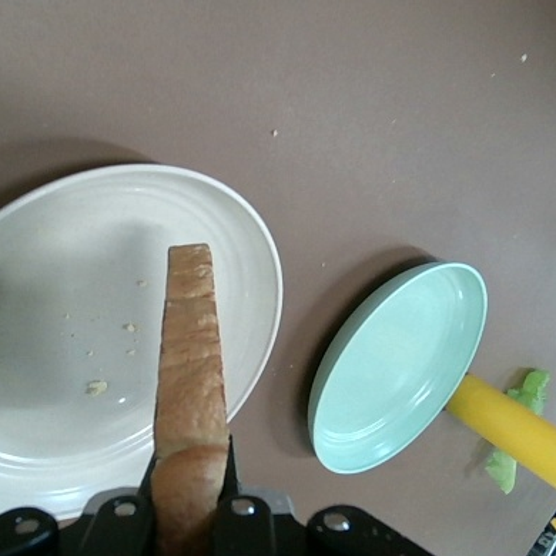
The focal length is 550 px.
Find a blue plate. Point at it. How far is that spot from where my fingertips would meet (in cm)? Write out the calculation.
Where the fingertips would meet: pixel (195, 466), depth ≈ 16.4 cm
Blue plate: pixel (398, 358), depth ≈ 48.8 cm
Forward = object depth − fingertip depth = 48.8 − 16.4 = 32.4 cm
Right of the fingertips ≈ 15.9 cm
Down from the fingertips ≈ 2.7 cm
Distance = √(forward² + right² + down²) = √(32.4² + 15.9² + 2.7²) = 36.2 cm
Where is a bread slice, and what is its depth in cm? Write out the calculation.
Location: (191, 428)
Opposite edges: (156, 416), (226, 420)
Apparent size = √((226 − 156)² + (420 − 416)²) = 70 px
Physical size ≈ 1.7 cm
Distance from the camera = focal length × physical size / apparent size = 550 × 1.7 / 70 = 13.4 cm
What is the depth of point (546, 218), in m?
0.548
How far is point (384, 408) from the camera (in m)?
0.509
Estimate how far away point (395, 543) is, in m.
0.104
